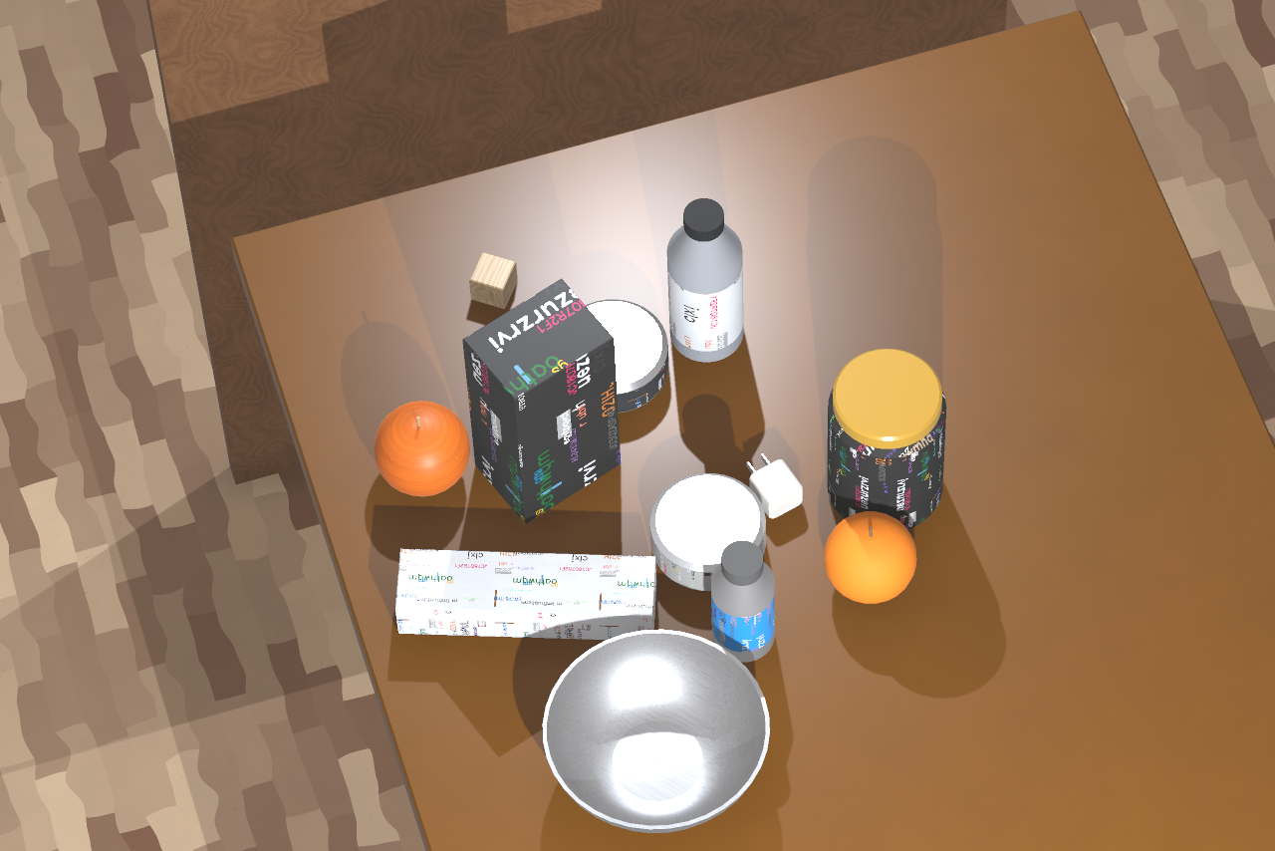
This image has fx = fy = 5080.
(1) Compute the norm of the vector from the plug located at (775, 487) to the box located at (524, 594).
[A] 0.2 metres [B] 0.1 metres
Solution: A
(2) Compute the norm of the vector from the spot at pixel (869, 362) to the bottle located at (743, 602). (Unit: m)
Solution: 0.2 metres
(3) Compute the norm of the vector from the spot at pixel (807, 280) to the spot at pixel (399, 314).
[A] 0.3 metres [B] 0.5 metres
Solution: A
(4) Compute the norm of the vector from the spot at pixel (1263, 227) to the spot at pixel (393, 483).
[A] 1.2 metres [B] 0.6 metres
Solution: A
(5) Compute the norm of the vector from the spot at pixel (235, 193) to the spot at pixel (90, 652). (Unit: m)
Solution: 0.5 metres
